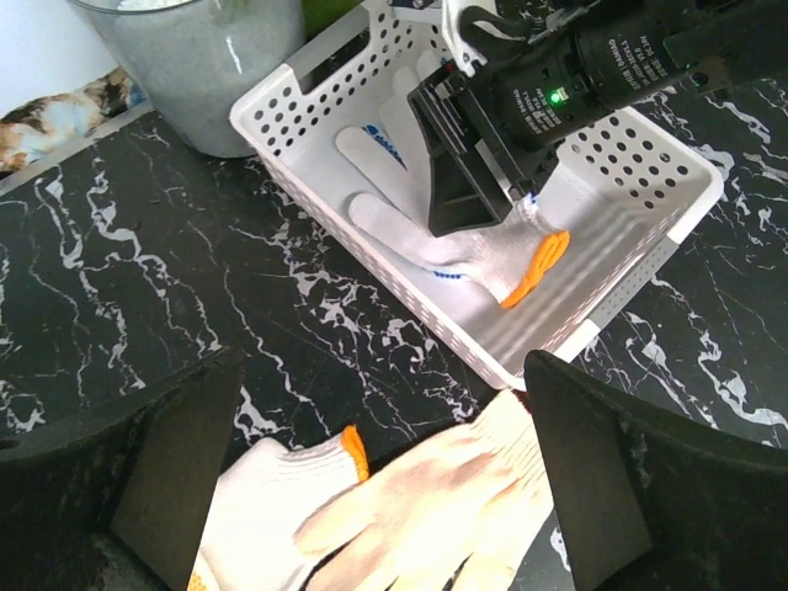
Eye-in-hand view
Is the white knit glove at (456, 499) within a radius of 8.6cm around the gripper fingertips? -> No.
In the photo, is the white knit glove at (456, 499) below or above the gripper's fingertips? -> Below.
